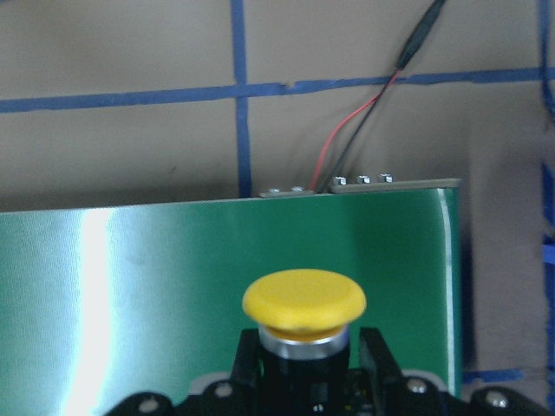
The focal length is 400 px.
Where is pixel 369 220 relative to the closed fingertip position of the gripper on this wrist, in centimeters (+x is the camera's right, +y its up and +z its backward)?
(4.5, 5.0, -9.1)

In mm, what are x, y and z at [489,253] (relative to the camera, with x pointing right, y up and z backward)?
(168, -36, -322)

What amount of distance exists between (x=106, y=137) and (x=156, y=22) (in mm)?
98

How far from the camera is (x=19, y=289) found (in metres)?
0.254

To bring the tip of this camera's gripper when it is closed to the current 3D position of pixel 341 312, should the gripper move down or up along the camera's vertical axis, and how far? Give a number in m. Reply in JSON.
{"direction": "up", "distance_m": 0.022}

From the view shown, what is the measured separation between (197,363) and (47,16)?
286 mm

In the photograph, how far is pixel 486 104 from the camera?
316 mm

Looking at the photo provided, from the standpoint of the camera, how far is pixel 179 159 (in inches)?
12.55

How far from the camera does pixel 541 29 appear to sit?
1.024 ft

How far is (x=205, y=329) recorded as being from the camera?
255 millimetres

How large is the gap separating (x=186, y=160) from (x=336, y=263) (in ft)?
0.481

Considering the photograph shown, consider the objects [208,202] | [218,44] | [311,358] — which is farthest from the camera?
[218,44]

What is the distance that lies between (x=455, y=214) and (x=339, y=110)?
0.396 feet

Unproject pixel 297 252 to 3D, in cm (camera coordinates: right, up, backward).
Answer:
(1.2, -2.8, -25.2)

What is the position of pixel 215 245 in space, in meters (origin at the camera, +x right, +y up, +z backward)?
(-0.040, -0.024, -0.252)

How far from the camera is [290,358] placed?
0.132m

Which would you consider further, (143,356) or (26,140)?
(26,140)

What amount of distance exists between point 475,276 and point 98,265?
0.280 meters

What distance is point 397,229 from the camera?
25.2 centimetres

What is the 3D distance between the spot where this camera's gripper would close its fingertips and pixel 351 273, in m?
0.101

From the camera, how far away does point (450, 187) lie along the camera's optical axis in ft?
0.814

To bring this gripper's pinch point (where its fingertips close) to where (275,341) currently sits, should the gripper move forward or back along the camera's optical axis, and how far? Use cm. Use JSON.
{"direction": "back", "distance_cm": 2.5}

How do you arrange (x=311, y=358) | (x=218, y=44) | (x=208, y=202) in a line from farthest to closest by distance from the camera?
(x=218, y=44)
(x=208, y=202)
(x=311, y=358)

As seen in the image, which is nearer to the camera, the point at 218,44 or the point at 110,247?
the point at 110,247

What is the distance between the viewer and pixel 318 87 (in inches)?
12.41

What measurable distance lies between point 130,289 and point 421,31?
0.911ft
